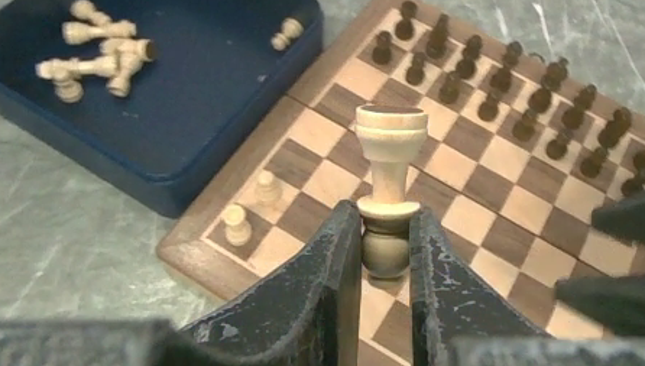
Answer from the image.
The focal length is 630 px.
1. Verify: pixel (560, 249) has smaller depth from the camera than pixel (451, 41).
yes
2. How much more depth does pixel (622, 169) have than pixel (275, 347)?
approx. 37.1 cm
3. In this picture, how far from the camera is pixel (560, 349)?
approx. 3.3 cm
4. depth from camera for pixel (236, 210)
approx. 39.0 cm
